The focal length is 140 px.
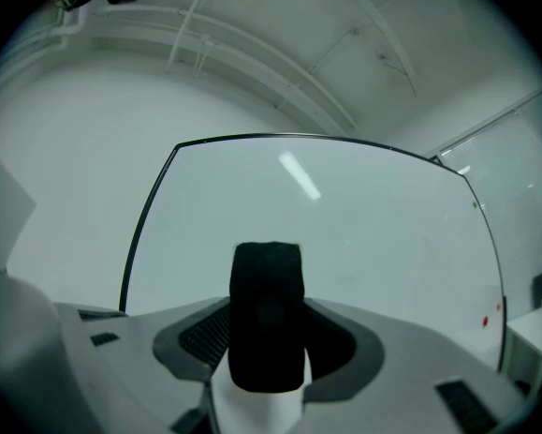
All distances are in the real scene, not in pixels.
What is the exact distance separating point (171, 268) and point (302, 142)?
38.4 cm

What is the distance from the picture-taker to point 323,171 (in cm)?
28.0

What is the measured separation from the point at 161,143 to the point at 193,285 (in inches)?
32.51

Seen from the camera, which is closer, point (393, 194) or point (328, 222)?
point (328, 222)

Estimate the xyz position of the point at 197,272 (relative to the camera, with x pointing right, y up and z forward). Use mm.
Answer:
(-112, -83, 189)

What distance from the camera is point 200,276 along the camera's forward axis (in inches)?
7.32

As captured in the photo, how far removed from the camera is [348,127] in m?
1.88

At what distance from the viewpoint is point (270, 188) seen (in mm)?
258

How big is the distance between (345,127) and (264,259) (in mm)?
2598

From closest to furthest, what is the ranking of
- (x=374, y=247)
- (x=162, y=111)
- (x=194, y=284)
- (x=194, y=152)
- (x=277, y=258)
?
1. (x=277, y=258)
2. (x=194, y=284)
3. (x=374, y=247)
4. (x=194, y=152)
5. (x=162, y=111)

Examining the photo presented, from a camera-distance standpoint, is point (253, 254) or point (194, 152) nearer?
point (253, 254)

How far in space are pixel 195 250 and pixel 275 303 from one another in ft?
0.57

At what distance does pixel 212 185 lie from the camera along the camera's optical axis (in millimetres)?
266

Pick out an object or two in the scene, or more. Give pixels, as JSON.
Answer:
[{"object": "black-and-white eraser", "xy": [266, 313]}]

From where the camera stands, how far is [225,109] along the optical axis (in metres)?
1.06

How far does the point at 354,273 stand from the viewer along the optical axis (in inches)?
7.29

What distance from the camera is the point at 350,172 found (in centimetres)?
27.9

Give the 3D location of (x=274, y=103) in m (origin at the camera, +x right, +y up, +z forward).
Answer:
(0.056, 1.547, 1.652)
